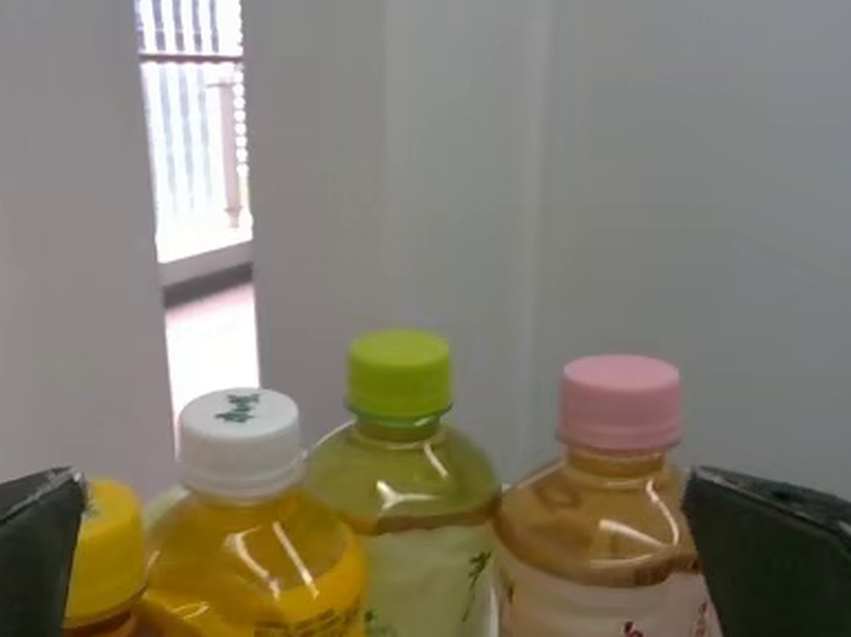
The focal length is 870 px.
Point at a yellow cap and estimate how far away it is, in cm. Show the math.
Pixel: (398, 370)
Endpoints: (348, 374), (449, 374)
Apparent size = 449 - 348 = 101 px
Physical size ≈ 3.0 cm
Distance = focal length × physical size / apparent size = 870 × 3.0 / 101 = 25.8 cm
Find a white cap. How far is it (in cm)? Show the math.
Pixel: (242, 436)
Endpoints: (180, 443), (301, 443)
Apparent size = 301 - 180 = 121 px
Physical size ≈ 3.2 cm
Distance = focal length × physical size / apparent size = 870 × 3.2 / 121 = 23.0 cm
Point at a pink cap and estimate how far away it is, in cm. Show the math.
Pixel: (620, 399)
Endpoints: (560, 402), (679, 402)
Apparent size = 679 - 560 = 119 px
Physical size ≈ 3.0 cm
Distance = focal length × physical size / apparent size = 870 × 3.0 / 119 = 21.9 cm
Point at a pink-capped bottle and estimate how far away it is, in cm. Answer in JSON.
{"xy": [608, 631], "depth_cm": 22.4}
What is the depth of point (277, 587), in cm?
21.4
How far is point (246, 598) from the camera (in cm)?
21.3
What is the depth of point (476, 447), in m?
0.28
